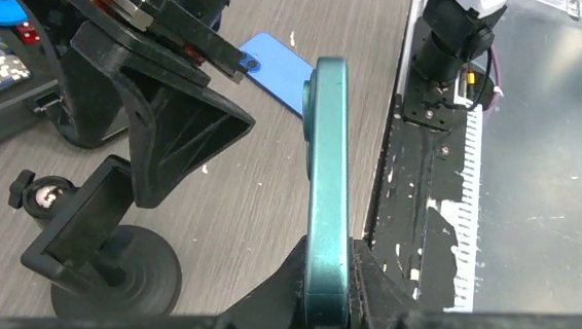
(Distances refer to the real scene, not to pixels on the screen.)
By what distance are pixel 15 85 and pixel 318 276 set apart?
48.0 centimetres

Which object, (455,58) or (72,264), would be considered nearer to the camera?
(72,264)

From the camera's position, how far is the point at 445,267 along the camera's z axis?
492mm

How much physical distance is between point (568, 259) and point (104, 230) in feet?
1.743

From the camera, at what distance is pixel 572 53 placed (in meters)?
0.714

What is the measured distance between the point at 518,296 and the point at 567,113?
322 millimetres

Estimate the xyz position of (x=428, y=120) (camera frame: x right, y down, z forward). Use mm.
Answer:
(185, -59, 586)

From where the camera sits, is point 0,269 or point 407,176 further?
point 407,176

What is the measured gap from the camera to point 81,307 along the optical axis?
40.4 centimetres

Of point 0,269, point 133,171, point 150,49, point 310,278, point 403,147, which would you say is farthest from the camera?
point 403,147

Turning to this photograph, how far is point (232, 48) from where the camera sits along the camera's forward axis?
0.228m

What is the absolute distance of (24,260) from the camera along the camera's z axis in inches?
8.93

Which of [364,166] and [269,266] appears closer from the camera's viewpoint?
[269,266]

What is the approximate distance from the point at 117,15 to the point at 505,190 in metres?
0.524

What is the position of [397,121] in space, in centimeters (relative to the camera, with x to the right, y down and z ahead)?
(14.3, -5.7, 58.5)

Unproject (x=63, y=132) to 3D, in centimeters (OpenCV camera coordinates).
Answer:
(-22.8, -3.2, 47.6)

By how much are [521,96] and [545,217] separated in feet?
0.655

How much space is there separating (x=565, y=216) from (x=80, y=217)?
0.568m

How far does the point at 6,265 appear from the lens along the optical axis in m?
0.432

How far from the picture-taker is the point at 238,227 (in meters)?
0.482

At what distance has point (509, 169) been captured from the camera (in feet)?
1.891

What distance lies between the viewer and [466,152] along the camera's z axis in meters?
0.578

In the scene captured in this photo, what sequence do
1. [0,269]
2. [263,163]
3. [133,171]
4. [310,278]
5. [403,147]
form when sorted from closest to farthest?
[310,278] → [133,171] → [0,269] → [263,163] → [403,147]
